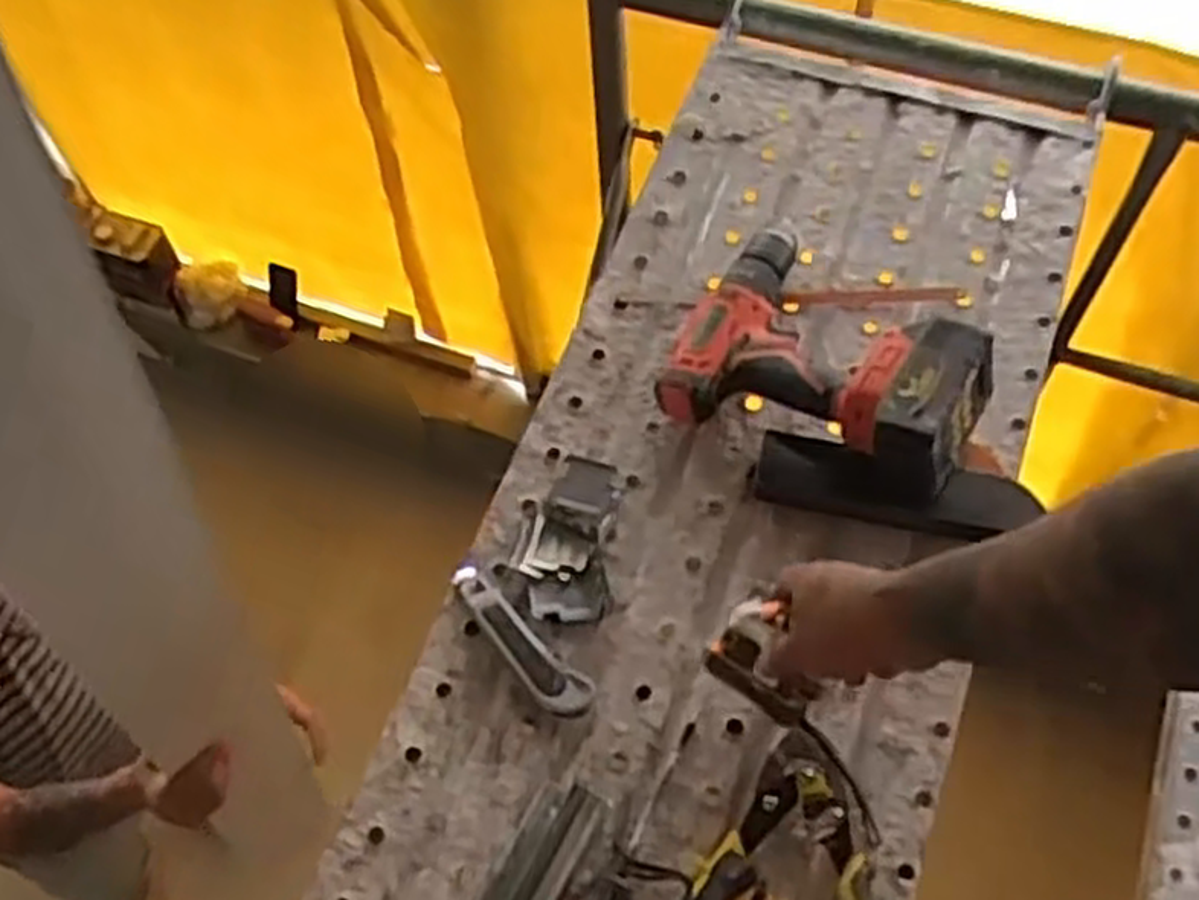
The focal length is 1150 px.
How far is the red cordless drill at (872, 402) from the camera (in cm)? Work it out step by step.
Opposite edges: (691, 310), (984, 411)
Physical size ≈ 24.3 cm
Apparent size = √((984 − 691)² + (411 − 310)²) = 310 px
Depth = focal length × physical size / apparent size = 1150 × 24.3 / 310 = 90.1 cm
